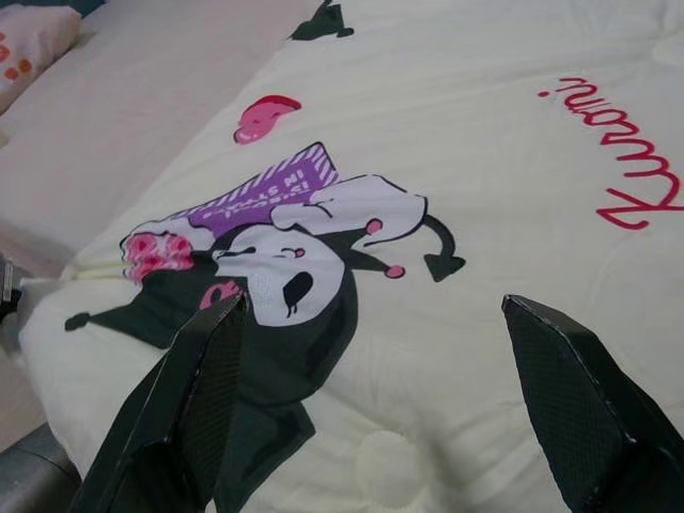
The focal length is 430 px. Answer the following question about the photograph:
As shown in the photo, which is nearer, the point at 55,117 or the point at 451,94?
the point at 451,94

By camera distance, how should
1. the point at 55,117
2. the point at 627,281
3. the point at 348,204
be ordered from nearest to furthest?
the point at 627,281
the point at 348,204
the point at 55,117

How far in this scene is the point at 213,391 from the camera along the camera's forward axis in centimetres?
8.1

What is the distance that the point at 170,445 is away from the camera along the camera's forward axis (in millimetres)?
64

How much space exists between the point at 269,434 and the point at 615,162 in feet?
0.757

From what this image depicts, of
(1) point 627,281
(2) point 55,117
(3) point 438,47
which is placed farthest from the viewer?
(2) point 55,117

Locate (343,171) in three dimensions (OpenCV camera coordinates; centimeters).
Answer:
(0.4, -5.7, 31.1)

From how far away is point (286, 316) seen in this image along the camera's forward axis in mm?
241

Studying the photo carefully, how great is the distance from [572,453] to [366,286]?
155 millimetres

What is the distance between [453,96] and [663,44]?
5.31 inches

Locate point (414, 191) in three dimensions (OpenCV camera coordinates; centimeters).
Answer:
(4.7, -3.6, 26.8)

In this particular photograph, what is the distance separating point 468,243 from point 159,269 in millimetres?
217

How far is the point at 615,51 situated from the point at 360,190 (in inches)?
7.91

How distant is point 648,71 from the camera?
279 mm

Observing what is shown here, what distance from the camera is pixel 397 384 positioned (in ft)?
0.636

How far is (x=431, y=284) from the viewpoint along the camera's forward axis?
0.714 ft

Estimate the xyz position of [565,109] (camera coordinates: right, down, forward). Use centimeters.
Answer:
(14.6, -9.0, 27.7)

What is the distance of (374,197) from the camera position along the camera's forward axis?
0.278 meters

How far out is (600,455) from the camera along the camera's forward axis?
0.070 meters

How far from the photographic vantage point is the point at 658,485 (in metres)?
0.064

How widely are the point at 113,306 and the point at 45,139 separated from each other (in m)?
0.720

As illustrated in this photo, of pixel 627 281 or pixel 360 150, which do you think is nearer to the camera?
pixel 627 281
